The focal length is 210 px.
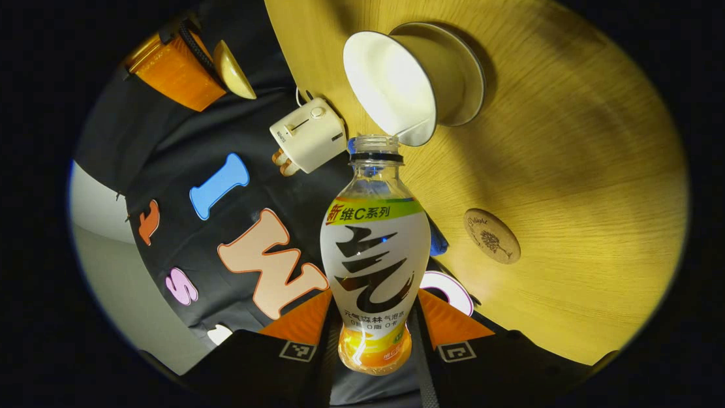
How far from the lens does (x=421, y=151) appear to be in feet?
0.81

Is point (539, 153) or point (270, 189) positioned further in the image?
point (270, 189)

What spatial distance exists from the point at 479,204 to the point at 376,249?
0.593 feet

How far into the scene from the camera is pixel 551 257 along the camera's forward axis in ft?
0.45

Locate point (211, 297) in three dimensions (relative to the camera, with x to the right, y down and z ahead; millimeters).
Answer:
(-699, 475, 673)

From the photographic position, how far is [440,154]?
0.700 ft

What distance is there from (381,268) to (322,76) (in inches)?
17.97

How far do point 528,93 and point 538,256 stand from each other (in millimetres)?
188

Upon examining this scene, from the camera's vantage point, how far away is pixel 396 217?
88 mm

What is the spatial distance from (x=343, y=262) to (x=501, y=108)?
0.14 metres

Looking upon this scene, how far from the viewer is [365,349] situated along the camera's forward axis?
4.01 inches

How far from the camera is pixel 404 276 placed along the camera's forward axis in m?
0.09

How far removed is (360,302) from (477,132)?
0.524ft

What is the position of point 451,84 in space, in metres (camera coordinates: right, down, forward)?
(0.048, -0.075, 0.089)

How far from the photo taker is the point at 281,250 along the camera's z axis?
2.250ft

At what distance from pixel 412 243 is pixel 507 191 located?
130mm

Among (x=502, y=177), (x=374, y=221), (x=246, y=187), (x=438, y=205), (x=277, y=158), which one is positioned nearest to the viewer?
(x=374, y=221)

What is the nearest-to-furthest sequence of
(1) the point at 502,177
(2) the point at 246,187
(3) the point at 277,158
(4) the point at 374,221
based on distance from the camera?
(4) the point at 374,221 < (1) the point at 502,177 < (3) the point at 277,158 < (2) the point at 246,187

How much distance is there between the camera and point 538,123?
8.2 centimetres

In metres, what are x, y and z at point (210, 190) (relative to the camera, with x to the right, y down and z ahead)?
(-0.652, -0.064, 0.718)

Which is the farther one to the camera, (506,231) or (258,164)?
(258,164)

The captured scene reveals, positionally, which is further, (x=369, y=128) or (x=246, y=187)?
(x=246, y=187)

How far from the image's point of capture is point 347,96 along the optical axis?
0.35 metres
